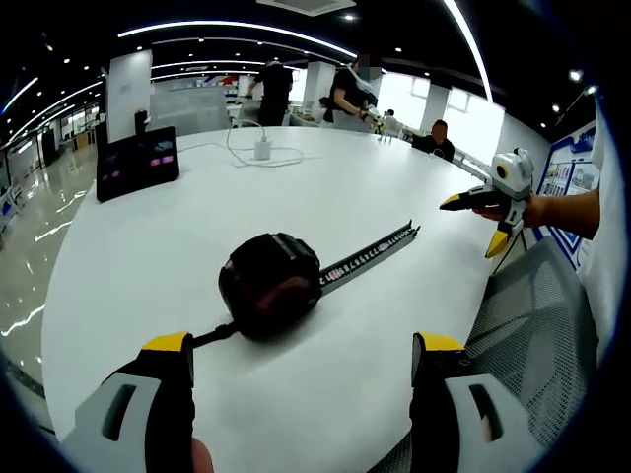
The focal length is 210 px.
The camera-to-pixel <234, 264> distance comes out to 5.8 in.
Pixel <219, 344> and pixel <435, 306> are 10.2 in apart.
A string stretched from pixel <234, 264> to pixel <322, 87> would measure 264.8 in.
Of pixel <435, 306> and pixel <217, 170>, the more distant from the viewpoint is pixel <217, 170>.
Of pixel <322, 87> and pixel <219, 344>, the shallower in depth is pixel <219, 344>.
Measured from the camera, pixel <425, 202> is 20.0 in away.
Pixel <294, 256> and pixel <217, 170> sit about 16.8 in from each other.
